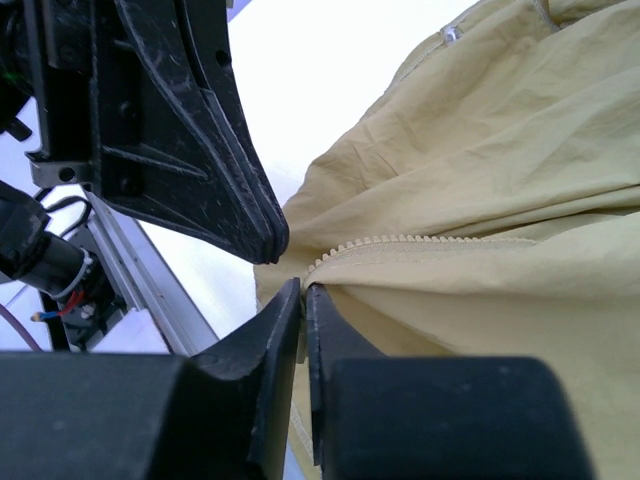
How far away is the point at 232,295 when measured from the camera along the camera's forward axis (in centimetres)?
34.6

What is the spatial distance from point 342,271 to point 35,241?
0.401 meters

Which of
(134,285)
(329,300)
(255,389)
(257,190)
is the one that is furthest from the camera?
(134,285)

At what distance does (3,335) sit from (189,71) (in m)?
0.558

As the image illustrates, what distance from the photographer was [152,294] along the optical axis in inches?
16.04

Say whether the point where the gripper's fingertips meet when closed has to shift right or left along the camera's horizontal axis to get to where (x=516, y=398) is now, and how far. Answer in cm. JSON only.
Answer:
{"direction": "right", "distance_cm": 2.2}

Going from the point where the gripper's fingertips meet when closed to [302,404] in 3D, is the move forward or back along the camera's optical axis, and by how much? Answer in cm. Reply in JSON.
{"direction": "forward", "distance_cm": 9.9}

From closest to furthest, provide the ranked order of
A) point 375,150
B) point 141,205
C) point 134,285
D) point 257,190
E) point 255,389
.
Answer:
point 255,389 → point 257,190 → point 141,205 → point 375,150 → point 134,285

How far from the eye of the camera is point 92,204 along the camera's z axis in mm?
577

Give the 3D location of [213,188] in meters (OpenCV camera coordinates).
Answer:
(-0.039, -0.021, 0.142)

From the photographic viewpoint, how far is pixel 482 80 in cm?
31.7

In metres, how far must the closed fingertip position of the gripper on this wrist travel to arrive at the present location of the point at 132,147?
0.090

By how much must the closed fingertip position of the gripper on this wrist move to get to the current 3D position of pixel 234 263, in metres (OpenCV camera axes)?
(-0.074, 0.000, 0.218)

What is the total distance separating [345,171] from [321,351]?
0.262 meters

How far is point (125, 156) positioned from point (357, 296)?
107mm

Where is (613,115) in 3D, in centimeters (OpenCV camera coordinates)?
(18.5, -8.3, 24.5)

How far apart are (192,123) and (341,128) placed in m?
0.279

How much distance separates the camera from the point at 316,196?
0.326 metres

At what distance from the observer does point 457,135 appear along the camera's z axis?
0.310 meters

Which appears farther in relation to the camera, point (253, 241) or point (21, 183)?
point (21, 183)

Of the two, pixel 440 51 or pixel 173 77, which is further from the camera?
pixel 440 51

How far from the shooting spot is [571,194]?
0.235 meters

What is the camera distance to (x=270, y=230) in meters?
0.141

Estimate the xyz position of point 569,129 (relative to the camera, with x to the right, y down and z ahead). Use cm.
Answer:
(16.4, -7.7, 25.5)

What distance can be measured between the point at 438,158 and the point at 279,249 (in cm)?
19.9

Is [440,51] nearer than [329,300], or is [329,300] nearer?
[329,300]

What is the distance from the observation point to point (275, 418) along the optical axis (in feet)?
0.273
